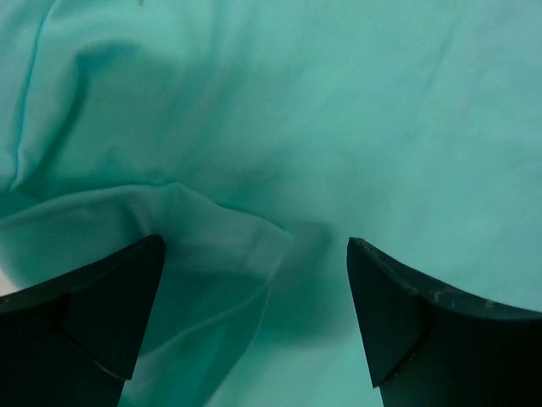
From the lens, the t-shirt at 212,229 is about 6 inches away.
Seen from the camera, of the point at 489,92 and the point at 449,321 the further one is the point at 489,92.
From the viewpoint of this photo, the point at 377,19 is 5 inches away.
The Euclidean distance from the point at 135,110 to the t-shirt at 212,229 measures 2 inches.
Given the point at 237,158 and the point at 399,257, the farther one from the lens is the point at 399,257.
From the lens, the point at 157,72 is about 5 inches away.
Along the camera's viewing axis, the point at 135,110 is 5 inches out.
